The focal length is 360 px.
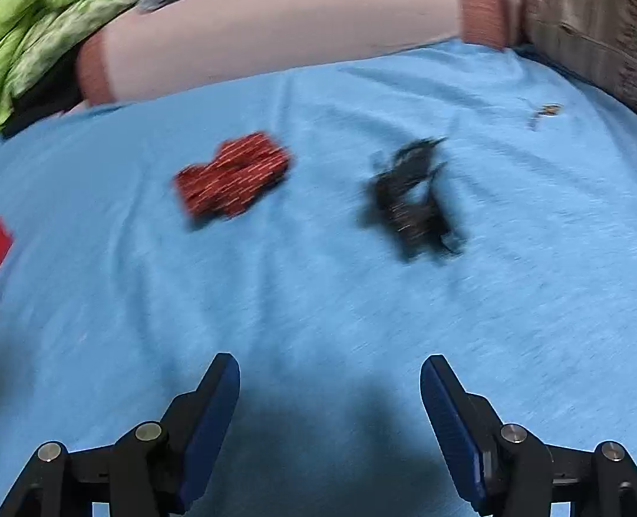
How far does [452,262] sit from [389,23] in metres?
0.474

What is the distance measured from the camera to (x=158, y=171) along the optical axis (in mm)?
337

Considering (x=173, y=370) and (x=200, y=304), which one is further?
(x=200, y=304)

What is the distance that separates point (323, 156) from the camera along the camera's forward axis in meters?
0.309

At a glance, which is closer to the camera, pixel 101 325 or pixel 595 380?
pixel 595 380

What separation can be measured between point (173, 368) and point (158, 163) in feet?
0.809

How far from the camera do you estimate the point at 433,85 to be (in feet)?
1.240

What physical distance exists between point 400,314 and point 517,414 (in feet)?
0.275

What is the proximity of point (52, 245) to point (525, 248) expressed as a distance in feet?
1.312

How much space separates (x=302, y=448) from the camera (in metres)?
0.150

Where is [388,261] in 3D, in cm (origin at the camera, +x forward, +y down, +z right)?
(22.2, 0.2, 4.3)

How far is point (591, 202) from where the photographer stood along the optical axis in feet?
0.750

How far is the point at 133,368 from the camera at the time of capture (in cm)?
18.7

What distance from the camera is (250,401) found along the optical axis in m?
0.169

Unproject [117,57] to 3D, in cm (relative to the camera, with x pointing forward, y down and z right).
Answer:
(50.1, -36.0, -36.1)

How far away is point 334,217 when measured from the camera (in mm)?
255

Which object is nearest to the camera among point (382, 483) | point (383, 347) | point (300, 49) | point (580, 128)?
point (382, 483)

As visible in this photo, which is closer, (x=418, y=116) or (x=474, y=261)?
(x=474, y=261)

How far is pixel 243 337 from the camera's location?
0.196 m

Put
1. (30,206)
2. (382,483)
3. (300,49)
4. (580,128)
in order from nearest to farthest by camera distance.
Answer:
(382,483)
(580,128)
(30,206)
(300,49)

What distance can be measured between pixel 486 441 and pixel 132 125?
54.3 centimetres

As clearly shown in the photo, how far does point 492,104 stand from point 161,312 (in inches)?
14.96

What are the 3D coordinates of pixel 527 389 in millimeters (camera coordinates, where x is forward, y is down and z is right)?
(149, 65, 103)
